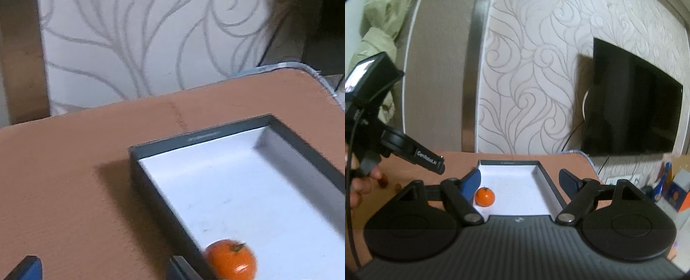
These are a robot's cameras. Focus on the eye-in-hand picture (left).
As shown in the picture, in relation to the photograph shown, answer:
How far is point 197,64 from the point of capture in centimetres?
65.0

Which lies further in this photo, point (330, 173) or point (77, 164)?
point (77, 164)

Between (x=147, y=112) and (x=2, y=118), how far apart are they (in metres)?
0.198

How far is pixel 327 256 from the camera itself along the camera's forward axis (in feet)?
0.983

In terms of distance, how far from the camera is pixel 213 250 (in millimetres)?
256

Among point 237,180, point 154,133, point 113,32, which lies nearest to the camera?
point 237,180

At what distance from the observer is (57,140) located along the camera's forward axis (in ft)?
1.350

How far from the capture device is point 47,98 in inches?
19.08

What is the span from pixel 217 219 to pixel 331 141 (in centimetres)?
23.2

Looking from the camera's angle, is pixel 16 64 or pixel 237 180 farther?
pixel 16 64

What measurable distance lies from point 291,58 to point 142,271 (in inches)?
21.35

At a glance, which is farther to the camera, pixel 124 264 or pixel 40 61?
pixel 40 61

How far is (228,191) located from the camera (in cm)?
35.9

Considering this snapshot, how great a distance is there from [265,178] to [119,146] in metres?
0.160

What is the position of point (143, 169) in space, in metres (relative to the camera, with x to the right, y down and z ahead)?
(-0.024, 0.024, 0.314)

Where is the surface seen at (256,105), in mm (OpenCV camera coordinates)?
(120, -50, 524)

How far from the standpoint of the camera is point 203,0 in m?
0.587

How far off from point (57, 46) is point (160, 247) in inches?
13.78

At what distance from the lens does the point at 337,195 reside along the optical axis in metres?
0.338

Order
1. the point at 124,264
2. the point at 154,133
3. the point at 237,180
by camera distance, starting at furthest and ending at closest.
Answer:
the point at 154,133
the point at 237,180
the point at 124,264

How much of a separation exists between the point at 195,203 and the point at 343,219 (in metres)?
0.146

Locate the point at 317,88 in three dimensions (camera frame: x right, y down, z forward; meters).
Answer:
(0.252, -0.092, 0.612)

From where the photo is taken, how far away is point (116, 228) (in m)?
0.309
